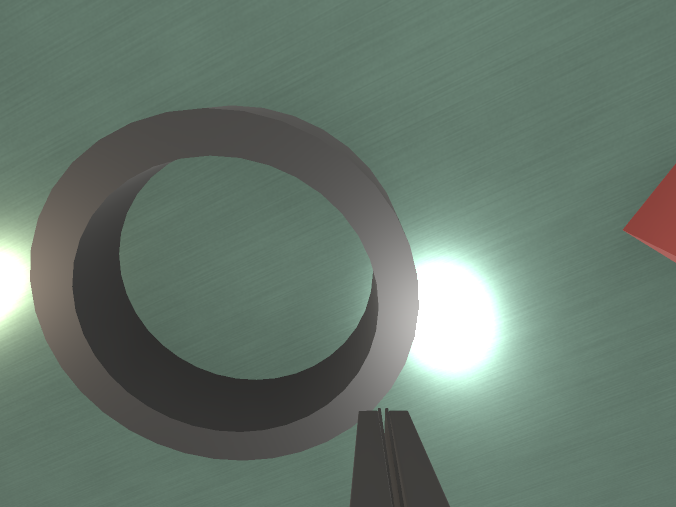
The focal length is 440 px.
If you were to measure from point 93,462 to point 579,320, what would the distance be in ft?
0.566

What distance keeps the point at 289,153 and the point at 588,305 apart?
0.104 meters

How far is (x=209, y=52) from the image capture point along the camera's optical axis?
0.374 ft

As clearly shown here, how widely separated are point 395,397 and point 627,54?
12.0 centimetres

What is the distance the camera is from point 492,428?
0.502ft

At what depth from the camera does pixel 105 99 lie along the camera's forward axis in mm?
118

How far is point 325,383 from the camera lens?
0.131 meters

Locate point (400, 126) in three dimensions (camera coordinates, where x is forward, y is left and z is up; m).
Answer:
(0.119, -0.017, 0.034)

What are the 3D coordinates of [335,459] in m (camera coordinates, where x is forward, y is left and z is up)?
(0.158, 0.001, -0.073)

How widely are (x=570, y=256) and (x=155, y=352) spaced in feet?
0.425

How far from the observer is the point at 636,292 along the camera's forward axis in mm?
135

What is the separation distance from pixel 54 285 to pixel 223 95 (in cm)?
6.4

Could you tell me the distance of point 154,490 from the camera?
0.539 feet

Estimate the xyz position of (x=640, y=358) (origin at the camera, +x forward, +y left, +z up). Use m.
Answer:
(0.143, -0.098, -0.034)

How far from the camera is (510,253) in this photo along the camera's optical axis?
5.17 inches

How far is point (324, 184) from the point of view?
0.331 ft

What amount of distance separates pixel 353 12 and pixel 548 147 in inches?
2.48

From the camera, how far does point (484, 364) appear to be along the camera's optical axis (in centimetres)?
14.4
